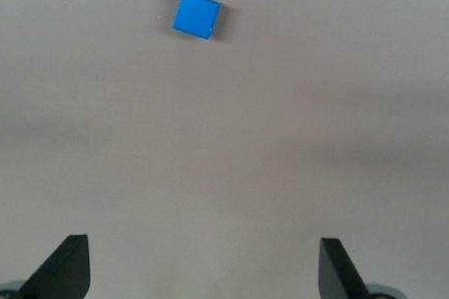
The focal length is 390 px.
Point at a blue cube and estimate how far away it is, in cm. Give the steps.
Pixel: (197, 11)
Endpoints: (177, 9), (214, 21)
Span in pixels = √((214 − 177)² + (21 − 9)²) = 39 px
True span ≈ 5.0 cm
Distance from the camera = focal length × true span / span in pixels = 390 × 5.0 / 39 = 50.0 cm
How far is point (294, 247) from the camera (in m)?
0.65
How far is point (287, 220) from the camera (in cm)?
63.8
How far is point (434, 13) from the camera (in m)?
0.55
